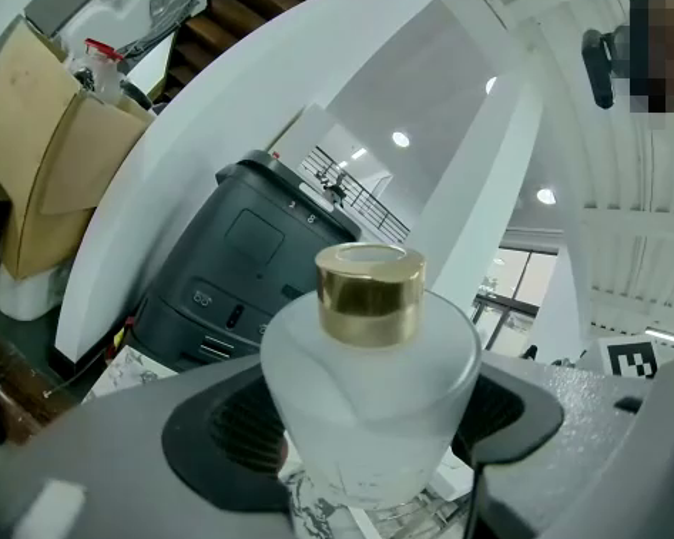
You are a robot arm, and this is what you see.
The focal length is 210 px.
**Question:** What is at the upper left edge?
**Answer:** an open cardboard box

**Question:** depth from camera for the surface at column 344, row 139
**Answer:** 5288 mm

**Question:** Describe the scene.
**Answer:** A gripper holds a frosted bottle with a shiny gold collar in a bright indoor space. Behind it are a large dark grey plastic case or bin, curved white walls and a ceiling with round lights. A brown cardboard box sits off to the left.

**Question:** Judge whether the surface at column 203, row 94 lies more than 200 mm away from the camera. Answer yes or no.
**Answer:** Yes

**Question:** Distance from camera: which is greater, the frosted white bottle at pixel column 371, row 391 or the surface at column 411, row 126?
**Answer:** The surface at column 411, row 126

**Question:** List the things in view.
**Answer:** bottle, gripper, dark grey case, cardboard box, white walls, ceiling lights, railing, black and white marker

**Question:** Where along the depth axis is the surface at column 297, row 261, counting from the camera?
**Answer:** 724 mm

